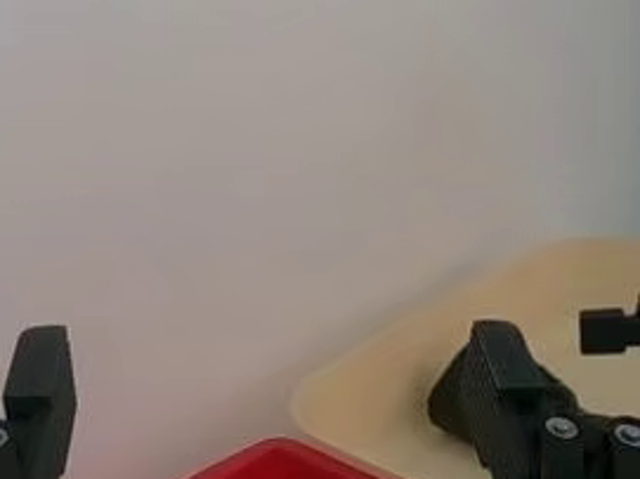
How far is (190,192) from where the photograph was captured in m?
0.538

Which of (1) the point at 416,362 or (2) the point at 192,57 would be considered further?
(1) the point at 416,362

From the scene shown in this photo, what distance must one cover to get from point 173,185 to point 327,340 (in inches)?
7.38

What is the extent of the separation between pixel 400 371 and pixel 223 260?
6.65 inches

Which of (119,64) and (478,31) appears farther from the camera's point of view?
(478,31)

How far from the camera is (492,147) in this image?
0.757 metres

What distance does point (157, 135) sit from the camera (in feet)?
1.680

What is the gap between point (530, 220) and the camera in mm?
818

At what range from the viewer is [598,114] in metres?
0.863

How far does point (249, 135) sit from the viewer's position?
56.8cm

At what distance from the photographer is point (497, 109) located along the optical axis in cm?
75.2

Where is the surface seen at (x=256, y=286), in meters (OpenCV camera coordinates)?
(-0.041, 0.030, 0.594)

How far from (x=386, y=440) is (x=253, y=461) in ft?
0.483

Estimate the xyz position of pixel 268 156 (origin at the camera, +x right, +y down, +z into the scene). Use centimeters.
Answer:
(-3.3, -5.1, 58.4)

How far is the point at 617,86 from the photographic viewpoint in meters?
0.878

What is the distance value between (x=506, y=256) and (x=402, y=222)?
145 mm

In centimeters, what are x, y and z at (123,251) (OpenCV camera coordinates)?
(-10.8, 0.7, 50.6)

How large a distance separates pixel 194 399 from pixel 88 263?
125mm

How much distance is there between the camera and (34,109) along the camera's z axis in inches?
17.66

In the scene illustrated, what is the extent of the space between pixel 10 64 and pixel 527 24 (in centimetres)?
45.8
